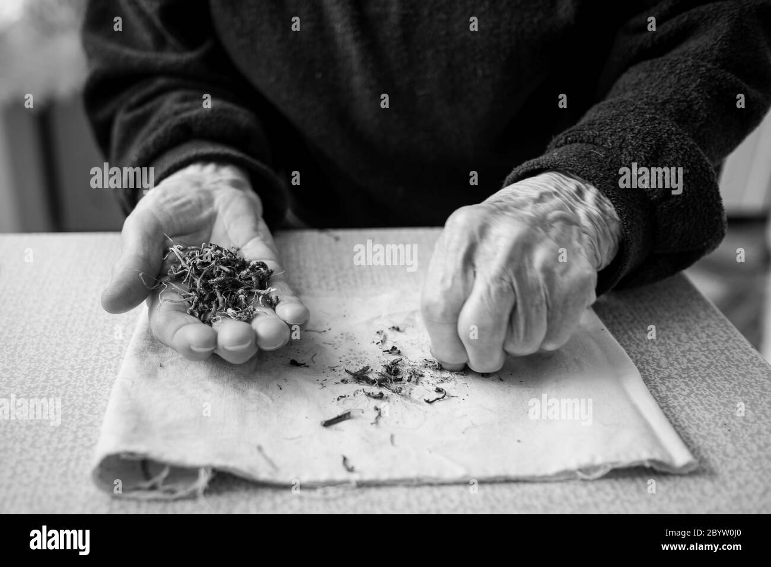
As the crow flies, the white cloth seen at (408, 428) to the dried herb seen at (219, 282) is 0.16 metres.
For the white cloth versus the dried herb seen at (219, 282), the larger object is the white cloth.
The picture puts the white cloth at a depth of 0.58 metres.
